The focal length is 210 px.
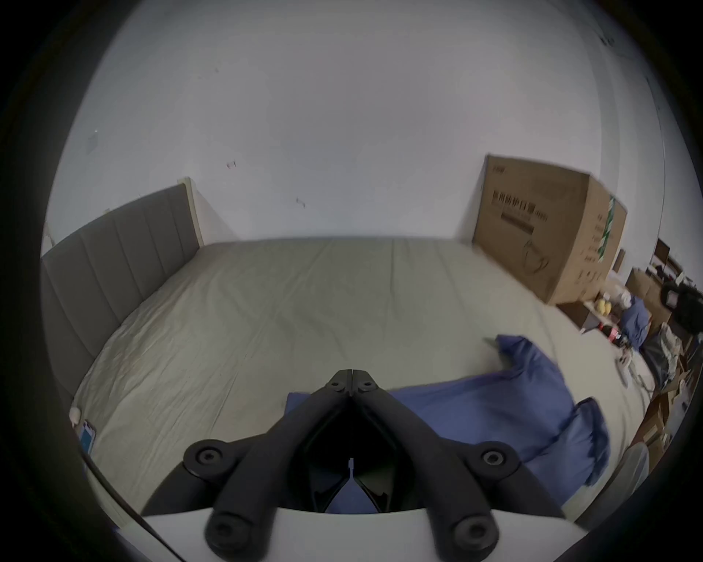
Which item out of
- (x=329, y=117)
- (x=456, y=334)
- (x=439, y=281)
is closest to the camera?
(x=456, y=334)

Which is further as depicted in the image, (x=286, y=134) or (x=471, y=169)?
(x=471, y=169)

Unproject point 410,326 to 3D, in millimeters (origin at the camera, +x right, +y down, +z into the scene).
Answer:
(138, 107, 473)

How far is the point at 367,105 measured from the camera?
687 mm

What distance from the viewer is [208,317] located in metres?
0.475

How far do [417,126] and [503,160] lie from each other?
0.435 m

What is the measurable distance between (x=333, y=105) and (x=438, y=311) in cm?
91.2

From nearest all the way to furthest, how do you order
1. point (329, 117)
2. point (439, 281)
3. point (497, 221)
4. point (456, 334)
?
point (456, 334), point (439, 281), point (329, 117), point (497, 221)

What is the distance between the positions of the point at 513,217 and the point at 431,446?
39.30 inches

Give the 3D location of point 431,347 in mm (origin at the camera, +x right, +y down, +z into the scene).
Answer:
(173, 143, 418)

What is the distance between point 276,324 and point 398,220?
2.531 feet

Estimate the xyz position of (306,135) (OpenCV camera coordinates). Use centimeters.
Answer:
(-19.9, -64.3, 75.1)

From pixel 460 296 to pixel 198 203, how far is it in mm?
1258

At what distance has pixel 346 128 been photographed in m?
0.747

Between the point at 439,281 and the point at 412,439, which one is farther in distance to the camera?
the point at 439,281

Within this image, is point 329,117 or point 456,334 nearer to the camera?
point 456,334

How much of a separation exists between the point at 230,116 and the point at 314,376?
110.6 cm

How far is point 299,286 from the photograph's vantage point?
2.009 feet

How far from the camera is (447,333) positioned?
45.3 centimetres

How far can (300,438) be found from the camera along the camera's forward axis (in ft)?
0.179

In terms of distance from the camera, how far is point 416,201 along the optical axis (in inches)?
36.85

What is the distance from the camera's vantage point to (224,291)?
0.581 metres

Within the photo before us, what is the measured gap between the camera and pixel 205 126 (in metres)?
0.648
